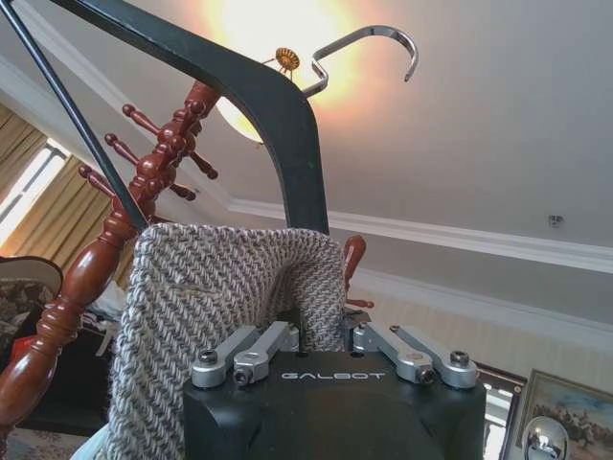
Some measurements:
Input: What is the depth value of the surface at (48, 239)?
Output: 411.0 centimetres from the camera.
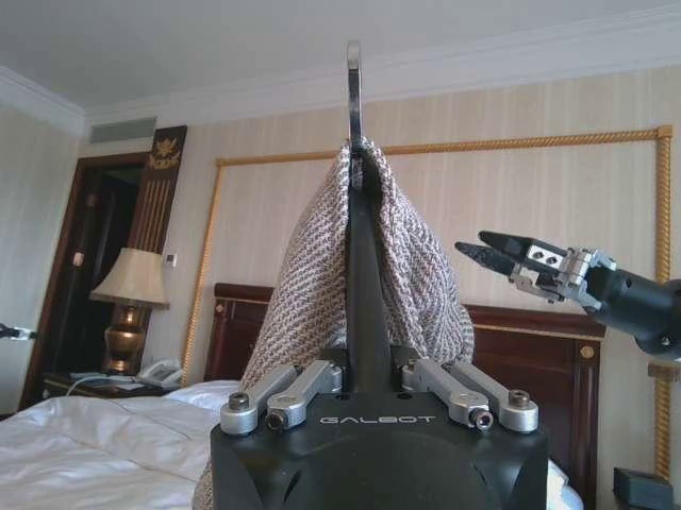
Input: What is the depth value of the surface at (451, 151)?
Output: 208.0 centimetres from the camera.
